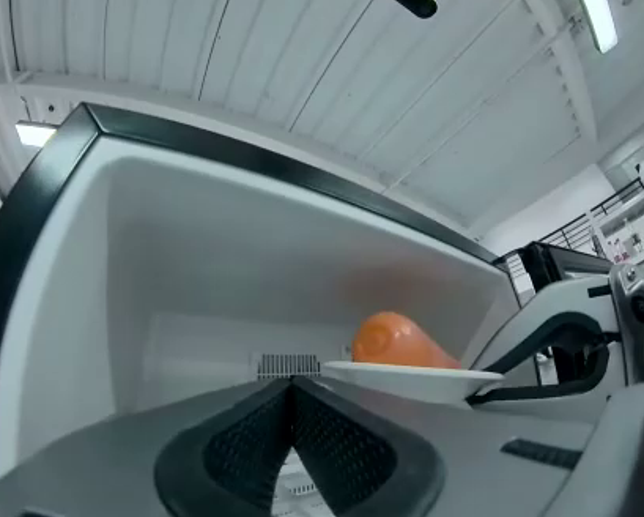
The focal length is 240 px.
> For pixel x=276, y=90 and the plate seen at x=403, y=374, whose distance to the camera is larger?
pixel x=276, y=90
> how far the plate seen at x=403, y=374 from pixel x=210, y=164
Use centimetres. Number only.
12.7
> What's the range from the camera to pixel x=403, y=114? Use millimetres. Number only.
1706
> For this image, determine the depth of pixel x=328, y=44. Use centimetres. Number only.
119.6
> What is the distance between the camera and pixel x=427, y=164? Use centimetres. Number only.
220.5
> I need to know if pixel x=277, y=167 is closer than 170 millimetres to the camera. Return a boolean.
true
